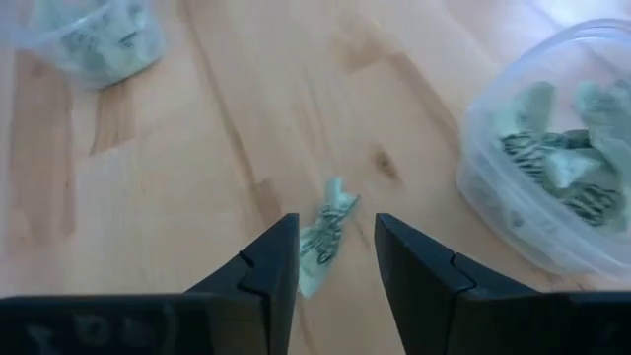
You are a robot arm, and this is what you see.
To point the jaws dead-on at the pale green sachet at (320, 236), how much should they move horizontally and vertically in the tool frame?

left: 6 millimetres; down: 25 millimetres

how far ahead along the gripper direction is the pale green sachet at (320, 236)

37 millimetres

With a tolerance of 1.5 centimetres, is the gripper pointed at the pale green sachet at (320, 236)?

no

